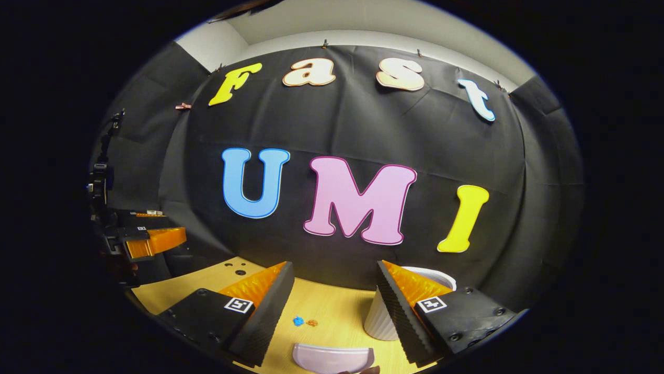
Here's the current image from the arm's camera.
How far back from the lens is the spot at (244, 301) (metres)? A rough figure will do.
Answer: 0.06 metres
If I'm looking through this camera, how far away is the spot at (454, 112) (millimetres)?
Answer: 419 millimetres
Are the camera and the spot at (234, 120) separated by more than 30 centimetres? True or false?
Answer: true
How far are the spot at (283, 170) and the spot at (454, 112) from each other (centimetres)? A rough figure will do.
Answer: 65 centimetres
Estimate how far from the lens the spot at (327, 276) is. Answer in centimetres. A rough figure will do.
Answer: 61 centimetres
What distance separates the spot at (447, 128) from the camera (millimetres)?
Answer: 433 millimetres
